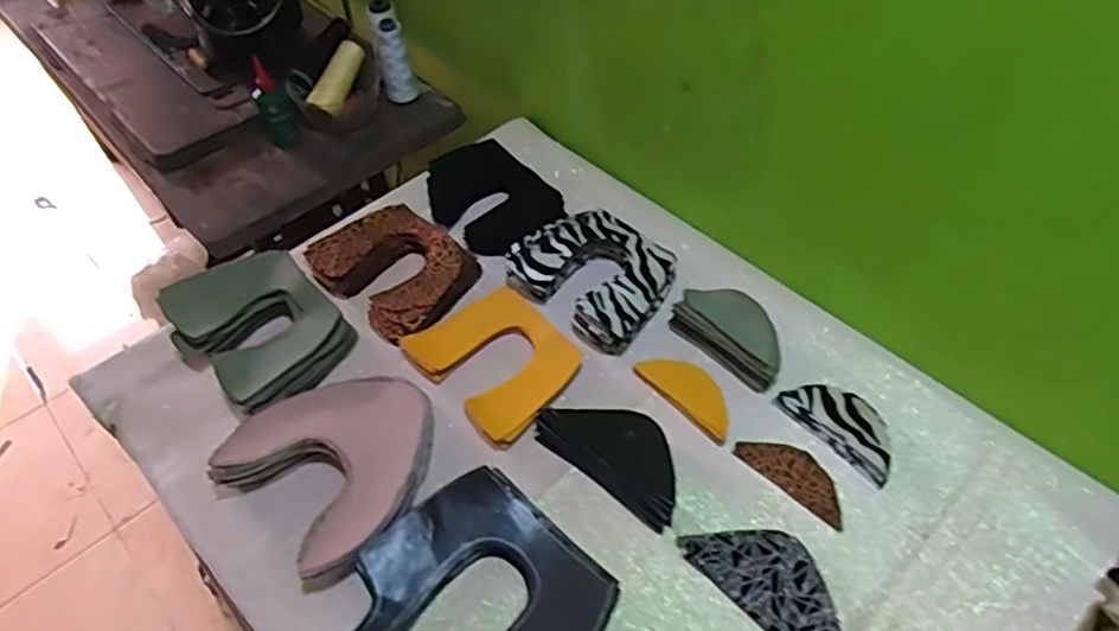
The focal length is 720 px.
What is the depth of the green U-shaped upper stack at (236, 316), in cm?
72.3
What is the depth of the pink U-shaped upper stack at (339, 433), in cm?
63.6
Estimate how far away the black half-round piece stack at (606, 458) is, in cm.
63.6
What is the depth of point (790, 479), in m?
0.634
